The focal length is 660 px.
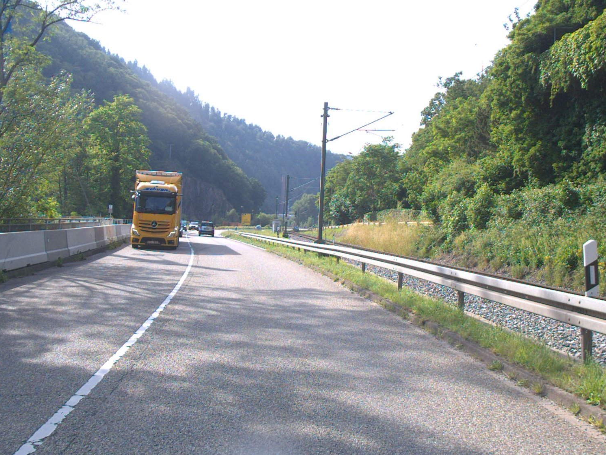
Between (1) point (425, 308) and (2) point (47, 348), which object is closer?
(2) point (47, 348)

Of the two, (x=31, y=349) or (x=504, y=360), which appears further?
(x=31, y=349)

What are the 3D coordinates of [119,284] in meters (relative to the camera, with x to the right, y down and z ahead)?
(-4.52, 1.33, 16.09)

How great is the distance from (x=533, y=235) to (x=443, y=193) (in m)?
15.5

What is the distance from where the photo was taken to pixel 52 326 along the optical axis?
963 cm

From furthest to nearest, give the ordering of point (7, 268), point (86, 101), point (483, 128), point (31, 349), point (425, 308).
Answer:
point (483, 128) > point (86, 101) > point (7, 268) > point (425, 308) > point (31, 349)

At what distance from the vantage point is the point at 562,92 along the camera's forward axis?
32.3 m

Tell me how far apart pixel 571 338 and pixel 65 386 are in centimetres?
690

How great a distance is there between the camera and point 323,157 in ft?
115

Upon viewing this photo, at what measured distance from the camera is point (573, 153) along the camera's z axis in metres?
30.6

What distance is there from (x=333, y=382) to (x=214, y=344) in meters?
2.34

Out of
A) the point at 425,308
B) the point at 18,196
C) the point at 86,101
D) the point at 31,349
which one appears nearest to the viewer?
the point at 31,349

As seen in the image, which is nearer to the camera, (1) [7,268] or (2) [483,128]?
(1) [7,268]

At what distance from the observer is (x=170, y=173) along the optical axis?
37.7 meters

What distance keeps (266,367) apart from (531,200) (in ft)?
66.5

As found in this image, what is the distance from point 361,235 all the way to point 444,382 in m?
49.8

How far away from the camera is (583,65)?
86.4 feet

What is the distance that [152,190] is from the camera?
1385 inches

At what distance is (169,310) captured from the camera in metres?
11.5

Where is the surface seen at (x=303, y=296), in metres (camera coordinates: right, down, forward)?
(-0.01, 1.41, 14.16)

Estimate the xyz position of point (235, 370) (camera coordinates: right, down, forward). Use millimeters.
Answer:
(-713, 1439, 6913)

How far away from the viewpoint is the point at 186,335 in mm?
9020

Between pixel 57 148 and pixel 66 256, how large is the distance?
5.49 meters
